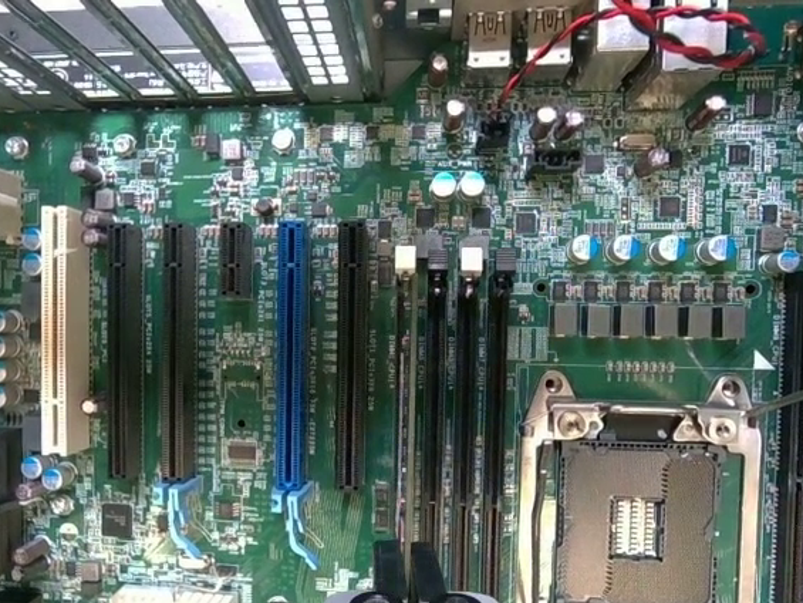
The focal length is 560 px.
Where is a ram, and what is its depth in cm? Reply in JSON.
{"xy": [407, 427], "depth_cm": 19.1}
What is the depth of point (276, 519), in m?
0.20
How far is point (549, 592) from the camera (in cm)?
18.8
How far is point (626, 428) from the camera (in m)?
0.18
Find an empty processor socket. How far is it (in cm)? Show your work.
Pixel: (638, 526)
Endpoints: (558, 526), (709, 532)
Size in the image = sqrt((709 - 558)^2 + (532 - 526)^2) = 151 px
True size: about 4.9 cm
Depth = focal length * true size / size in the image = 560 * 4.9 / 151 = 18.2 cm
